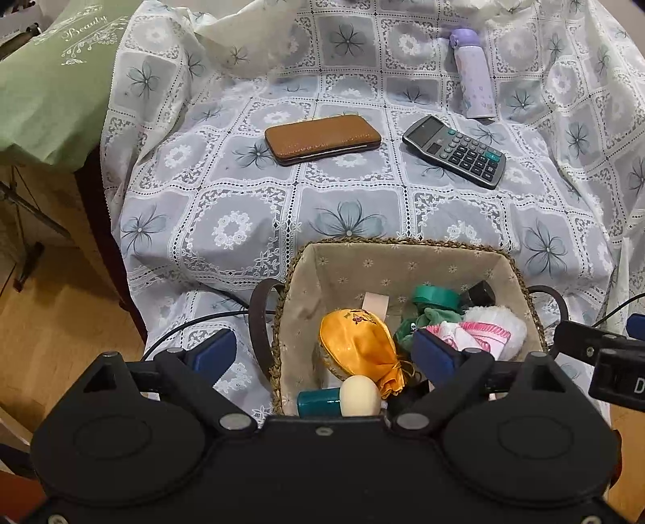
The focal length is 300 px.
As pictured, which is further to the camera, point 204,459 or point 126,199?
point 126,199

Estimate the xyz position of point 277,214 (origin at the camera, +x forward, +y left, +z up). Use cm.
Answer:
(29.9, 4.8, 4.9)

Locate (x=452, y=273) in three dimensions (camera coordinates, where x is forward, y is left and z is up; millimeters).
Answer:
(303, -136, -10)

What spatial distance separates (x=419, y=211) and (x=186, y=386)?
0.939 feet

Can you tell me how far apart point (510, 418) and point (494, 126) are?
57.7 cm

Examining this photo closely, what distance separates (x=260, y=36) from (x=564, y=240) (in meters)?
0.62

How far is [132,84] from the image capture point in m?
0.32

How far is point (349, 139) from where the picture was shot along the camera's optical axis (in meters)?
0.38

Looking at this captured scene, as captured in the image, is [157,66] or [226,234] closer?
[226,234]

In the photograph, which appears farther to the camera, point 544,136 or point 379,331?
point 544,136

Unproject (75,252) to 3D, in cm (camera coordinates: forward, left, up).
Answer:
(104.3, 116.2, 5.0)

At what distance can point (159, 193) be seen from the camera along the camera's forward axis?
1.111 feet

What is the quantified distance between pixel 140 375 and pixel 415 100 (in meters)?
0.63

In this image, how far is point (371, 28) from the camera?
433mm

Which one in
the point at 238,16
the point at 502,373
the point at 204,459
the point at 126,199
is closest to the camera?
the point at 204,459

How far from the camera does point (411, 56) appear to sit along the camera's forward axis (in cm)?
46.0

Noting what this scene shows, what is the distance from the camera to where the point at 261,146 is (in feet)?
1.26

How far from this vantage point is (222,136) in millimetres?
405

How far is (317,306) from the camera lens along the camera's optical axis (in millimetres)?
301

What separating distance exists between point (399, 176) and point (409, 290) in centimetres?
13.8

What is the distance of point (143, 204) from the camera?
33.0cm

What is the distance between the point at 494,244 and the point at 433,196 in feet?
0.29

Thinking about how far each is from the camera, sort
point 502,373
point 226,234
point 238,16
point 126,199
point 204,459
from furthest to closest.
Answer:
point 238,16 > point 126,199 > point 226,234 > point 502,373 > point 204,459
